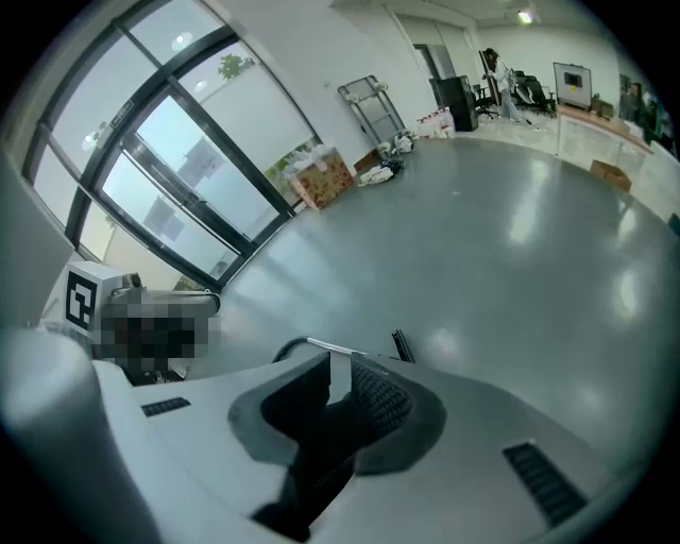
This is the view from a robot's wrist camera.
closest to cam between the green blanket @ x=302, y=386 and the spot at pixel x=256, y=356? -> not in the image
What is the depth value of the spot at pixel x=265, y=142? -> 1.480 m
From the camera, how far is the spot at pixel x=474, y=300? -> 0.572 m
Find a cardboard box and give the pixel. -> x=324, y=176
